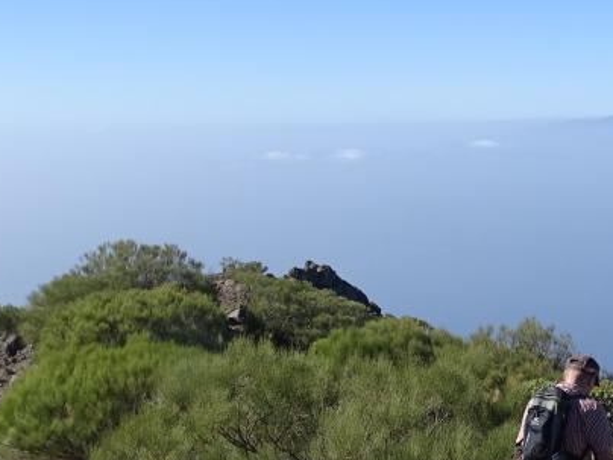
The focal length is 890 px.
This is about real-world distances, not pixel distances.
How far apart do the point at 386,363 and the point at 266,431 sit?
1779mm

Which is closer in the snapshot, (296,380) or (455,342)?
(296,380)

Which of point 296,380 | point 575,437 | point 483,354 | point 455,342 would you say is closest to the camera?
point 575,437

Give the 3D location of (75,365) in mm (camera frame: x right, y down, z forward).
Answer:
(-2964, 1854, 12736)

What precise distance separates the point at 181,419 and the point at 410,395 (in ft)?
6.02

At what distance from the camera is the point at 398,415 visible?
22.5 ft

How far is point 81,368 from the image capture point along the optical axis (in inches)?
486

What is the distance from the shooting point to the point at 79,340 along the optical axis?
18.1 metres

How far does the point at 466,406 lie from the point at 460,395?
156 mm

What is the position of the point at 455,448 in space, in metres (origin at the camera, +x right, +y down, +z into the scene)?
(1.11, 1.64, 6.46)

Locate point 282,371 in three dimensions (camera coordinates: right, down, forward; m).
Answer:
(-0.16, 1.22, 7.74)

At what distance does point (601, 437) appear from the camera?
17.2 ft

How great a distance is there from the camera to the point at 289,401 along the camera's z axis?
7.52 meters

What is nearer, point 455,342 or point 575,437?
point 575,437

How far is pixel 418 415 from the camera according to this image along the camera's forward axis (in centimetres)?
699

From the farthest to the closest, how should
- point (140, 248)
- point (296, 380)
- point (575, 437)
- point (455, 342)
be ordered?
point (140, 248) > point (455, 342) > point (296, 380) > point (575, 437)

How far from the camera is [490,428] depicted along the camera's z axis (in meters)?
7.89

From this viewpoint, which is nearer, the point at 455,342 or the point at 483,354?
the point at 483,354

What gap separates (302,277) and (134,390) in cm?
2036

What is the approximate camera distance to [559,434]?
5.24m

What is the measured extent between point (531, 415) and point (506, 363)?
25.9 ft

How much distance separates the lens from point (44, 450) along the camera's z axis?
11.4m

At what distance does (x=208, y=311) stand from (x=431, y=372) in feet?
39.6
